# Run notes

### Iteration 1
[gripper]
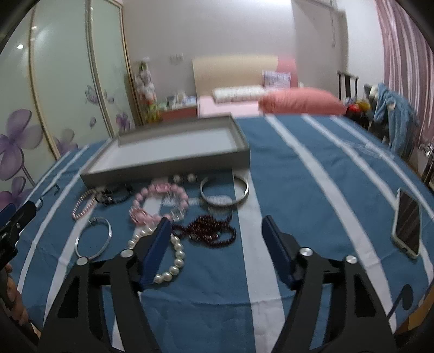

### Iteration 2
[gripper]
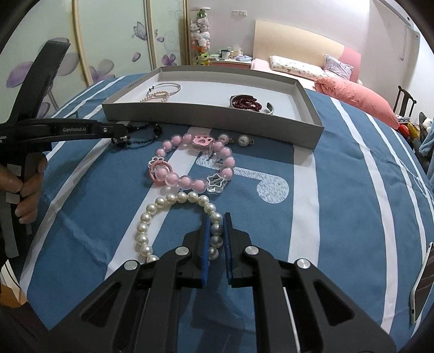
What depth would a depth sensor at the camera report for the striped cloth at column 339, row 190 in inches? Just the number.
5.8
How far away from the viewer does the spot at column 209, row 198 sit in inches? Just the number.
5.7
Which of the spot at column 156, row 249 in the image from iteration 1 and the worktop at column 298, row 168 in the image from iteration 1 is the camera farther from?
worktop at column 298, row 168 in the image from iteration 1
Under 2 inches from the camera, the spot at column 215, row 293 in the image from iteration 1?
no
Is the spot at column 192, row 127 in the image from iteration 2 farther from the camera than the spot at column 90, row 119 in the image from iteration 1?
no
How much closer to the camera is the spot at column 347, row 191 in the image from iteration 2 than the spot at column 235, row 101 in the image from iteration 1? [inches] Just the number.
63.4
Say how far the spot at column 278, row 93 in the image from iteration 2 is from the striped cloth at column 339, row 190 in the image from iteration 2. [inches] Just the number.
9.4
